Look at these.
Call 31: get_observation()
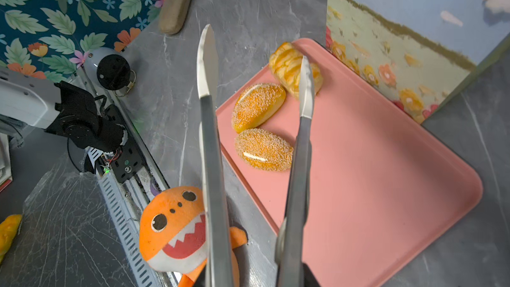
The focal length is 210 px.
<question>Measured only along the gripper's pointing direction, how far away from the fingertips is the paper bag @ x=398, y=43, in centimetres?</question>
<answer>22.2 centimetres</answer>
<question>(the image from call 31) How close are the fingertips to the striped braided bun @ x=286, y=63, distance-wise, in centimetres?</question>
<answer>35.8 centimetres</answer>
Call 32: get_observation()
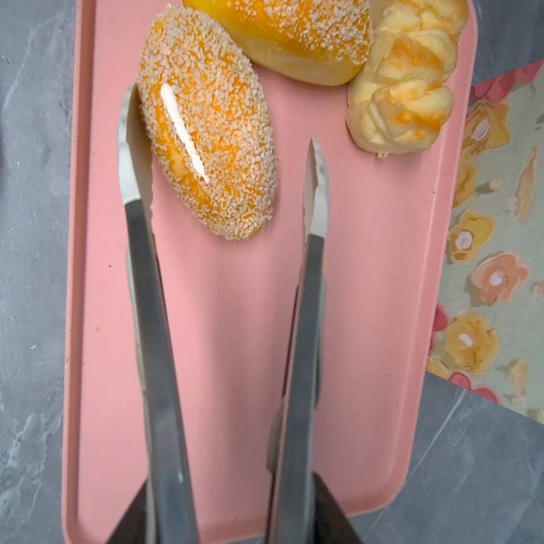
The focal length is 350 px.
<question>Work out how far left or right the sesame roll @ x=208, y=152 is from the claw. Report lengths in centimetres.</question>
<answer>left 0.8 centimetres</answer>
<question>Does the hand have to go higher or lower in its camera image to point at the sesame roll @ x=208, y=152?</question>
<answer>up</answer>
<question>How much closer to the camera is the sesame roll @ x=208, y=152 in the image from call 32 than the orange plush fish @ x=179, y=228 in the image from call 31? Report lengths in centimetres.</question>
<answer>13.8 centimetres</answer>
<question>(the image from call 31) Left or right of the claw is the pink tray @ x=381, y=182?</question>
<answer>right</answer>
